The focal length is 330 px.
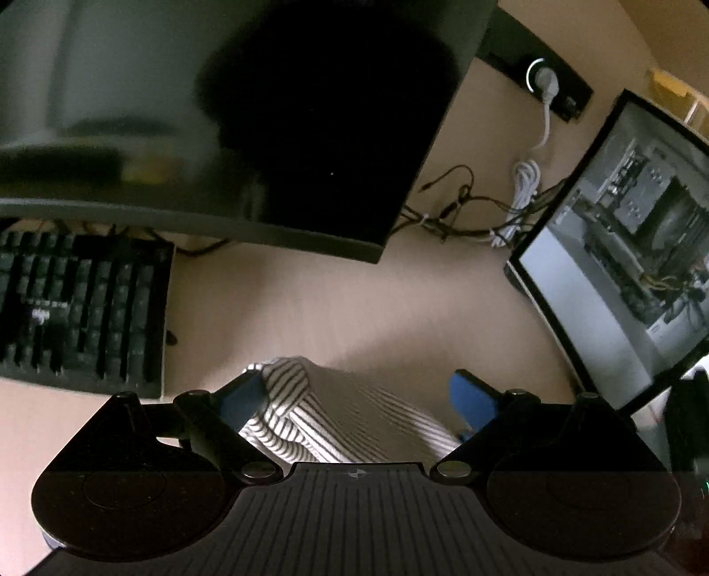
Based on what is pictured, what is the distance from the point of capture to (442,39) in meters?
0.172

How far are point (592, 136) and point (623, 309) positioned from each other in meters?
0.333

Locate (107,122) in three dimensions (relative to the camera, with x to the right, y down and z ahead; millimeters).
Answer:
(-159, -108, 150)

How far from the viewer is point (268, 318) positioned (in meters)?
0.302

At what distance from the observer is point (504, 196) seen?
1.712ft

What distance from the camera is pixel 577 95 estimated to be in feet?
1.247

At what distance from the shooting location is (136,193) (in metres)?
0.188

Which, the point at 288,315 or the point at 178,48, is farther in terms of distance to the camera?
the point at 288,315

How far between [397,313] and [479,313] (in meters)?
0.141

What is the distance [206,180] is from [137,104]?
75 millimetres

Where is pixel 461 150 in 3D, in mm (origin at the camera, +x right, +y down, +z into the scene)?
(161, -208, 446)

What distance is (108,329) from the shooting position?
18.8 cm

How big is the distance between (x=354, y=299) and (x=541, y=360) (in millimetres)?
296

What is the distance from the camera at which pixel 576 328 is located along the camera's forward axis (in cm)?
42.4

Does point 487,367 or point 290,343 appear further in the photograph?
point 487,367

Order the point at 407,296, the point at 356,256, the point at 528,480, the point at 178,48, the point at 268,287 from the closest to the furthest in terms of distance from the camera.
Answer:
the point at 528,480 < the point at 178,48 < the point at 356,256 < the point at 268,287 < the point at 407,296

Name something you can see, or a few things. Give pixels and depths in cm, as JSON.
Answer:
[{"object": "black keyboard", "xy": [80, 306], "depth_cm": 18.2}, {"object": "curved monitor", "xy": [222, 111], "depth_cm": 17.4}, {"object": "wall socket", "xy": [545, 82], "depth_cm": 33.2}]

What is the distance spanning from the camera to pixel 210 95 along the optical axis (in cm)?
16.5
